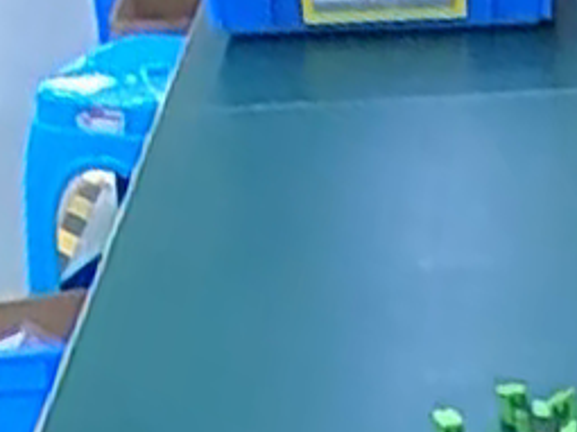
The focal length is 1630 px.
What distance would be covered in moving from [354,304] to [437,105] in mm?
210

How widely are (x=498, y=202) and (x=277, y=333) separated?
17.3 centimetres

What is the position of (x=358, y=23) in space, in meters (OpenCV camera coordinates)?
(0.051, -0.139, 1.172)

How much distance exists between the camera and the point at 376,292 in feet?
2.999

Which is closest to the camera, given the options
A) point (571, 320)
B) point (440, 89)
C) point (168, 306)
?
point (571, 320)

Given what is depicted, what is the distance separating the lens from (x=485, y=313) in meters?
0.870

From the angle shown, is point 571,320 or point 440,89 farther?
point 440,89

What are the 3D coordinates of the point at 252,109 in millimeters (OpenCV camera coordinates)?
(-24, -72, 1102)

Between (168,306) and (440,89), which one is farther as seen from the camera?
(440,89)

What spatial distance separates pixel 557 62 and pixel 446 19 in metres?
0.093

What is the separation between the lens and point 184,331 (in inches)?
35.03

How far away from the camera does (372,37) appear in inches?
46.33

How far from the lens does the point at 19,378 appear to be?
1.296 metres

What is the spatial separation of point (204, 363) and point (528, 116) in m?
0.303

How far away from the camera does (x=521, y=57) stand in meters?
1.117

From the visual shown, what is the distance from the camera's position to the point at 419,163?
1040mm

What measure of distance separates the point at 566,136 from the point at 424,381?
31.2cm

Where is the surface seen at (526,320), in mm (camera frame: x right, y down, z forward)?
(122, 53, 831)

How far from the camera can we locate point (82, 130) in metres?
1.748

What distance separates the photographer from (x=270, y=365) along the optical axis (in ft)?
2.756

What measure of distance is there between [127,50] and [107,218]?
368 millimetres

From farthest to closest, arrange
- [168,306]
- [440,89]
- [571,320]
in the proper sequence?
[440,89]
[168,306]
[571,320]
